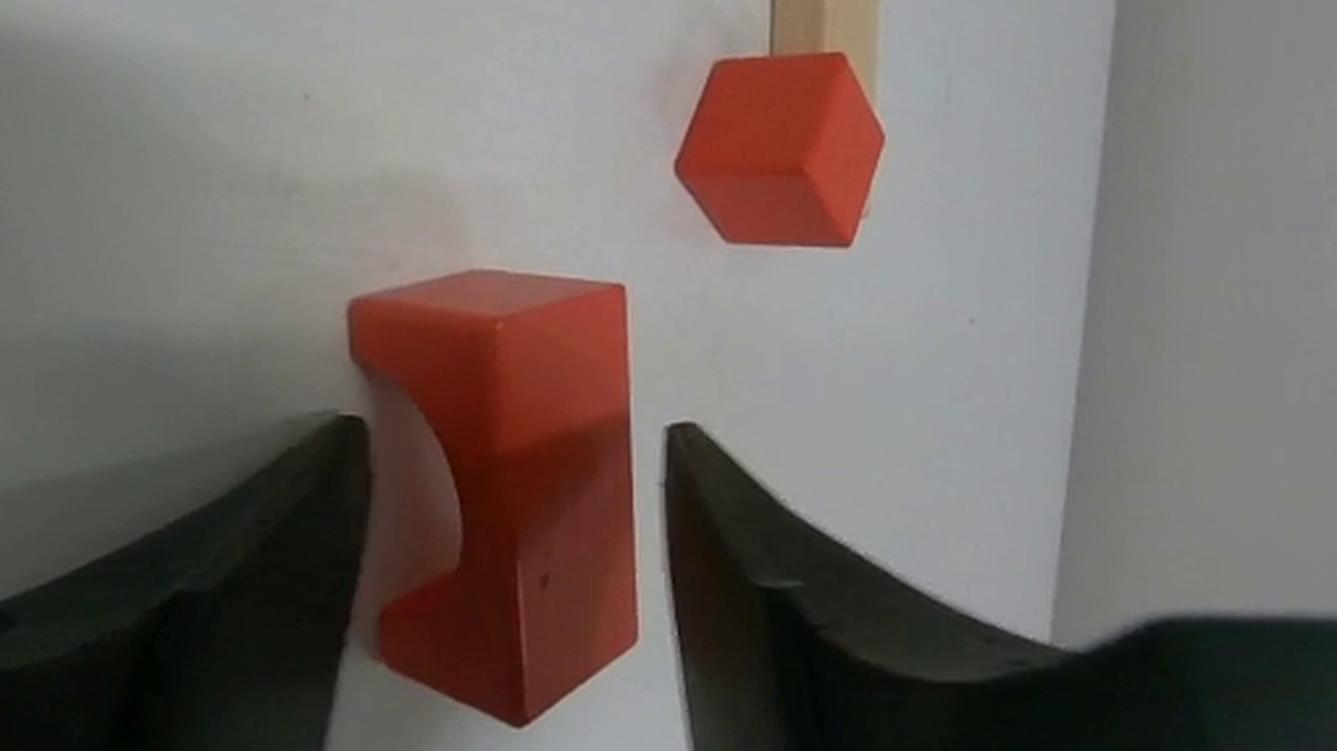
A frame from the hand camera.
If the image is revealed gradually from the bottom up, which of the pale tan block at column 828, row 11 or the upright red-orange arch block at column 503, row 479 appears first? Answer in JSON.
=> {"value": "the upright red-orange arch block"}
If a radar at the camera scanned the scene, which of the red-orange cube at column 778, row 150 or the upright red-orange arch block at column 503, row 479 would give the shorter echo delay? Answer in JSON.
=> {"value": "the upright red-orange arch block"}
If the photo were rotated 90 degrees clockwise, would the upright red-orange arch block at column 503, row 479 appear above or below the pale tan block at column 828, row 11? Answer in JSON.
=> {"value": "above"}
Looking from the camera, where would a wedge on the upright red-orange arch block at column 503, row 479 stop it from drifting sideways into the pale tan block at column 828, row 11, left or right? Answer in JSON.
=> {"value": "right"}
